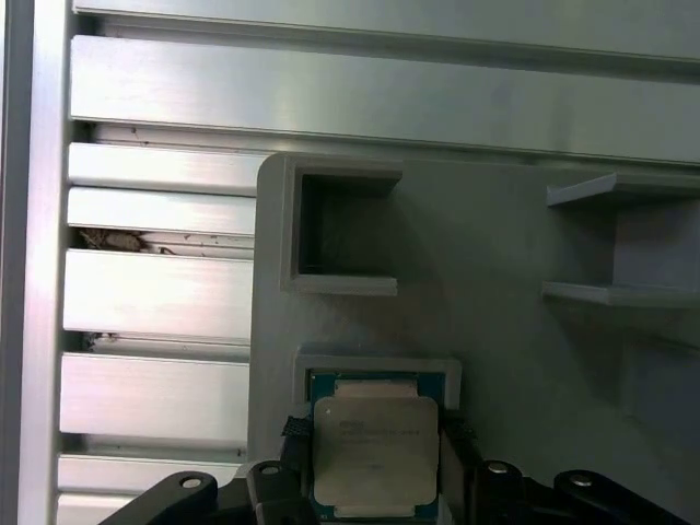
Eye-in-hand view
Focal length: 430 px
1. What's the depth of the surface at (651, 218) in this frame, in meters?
Roughly 0.142 m from the viewpoint.
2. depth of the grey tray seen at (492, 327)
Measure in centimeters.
The grey tray seen at (492, 327) sits about 16.1 cm away.
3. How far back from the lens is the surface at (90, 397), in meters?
Somewhere near 0.163 m.
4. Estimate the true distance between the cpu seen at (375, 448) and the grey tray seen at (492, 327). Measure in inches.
Approximately 2.4 in.
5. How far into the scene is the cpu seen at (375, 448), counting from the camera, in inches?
That's 5.5 in.
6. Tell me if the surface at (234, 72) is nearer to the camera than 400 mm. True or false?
true
